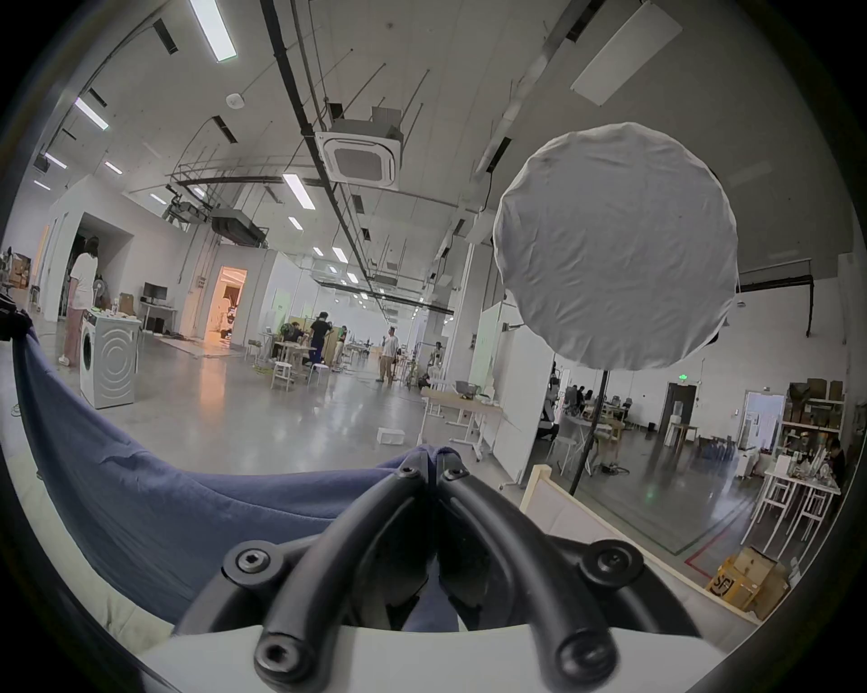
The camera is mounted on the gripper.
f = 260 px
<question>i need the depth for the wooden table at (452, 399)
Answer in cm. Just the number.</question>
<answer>309.9</answer>
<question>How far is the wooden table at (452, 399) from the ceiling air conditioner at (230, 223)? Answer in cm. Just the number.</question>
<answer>656.9</answer>
